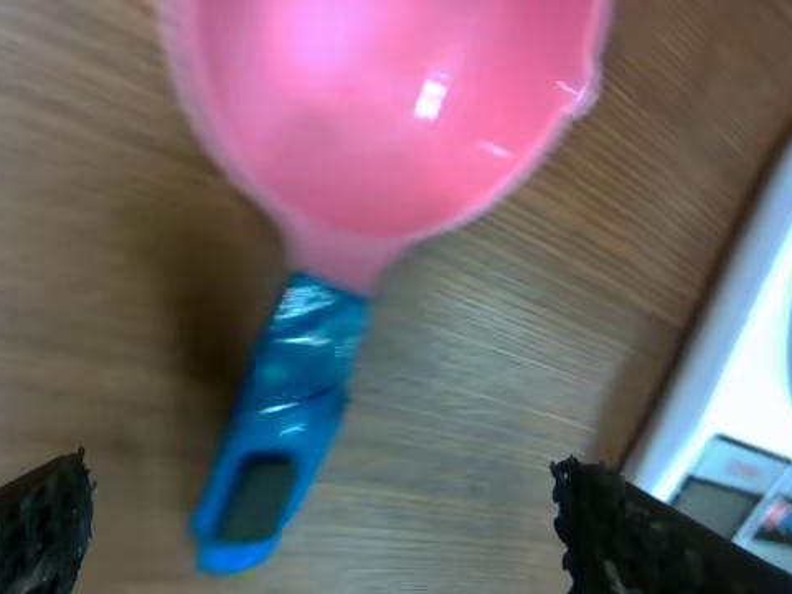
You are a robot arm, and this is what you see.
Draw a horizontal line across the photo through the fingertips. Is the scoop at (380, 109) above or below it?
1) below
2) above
2
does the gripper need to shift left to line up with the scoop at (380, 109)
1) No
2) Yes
1
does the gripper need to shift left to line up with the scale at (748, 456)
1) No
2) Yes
1
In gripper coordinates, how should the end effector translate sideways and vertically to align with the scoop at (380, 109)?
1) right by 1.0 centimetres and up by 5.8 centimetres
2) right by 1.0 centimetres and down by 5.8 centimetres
1
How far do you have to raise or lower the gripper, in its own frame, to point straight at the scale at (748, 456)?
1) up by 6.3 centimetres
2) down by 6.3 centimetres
2
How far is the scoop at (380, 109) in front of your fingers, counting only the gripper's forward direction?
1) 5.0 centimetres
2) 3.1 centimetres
1
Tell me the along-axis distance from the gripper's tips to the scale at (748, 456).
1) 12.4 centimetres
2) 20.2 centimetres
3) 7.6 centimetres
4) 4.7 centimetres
3
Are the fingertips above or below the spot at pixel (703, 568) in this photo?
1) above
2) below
1
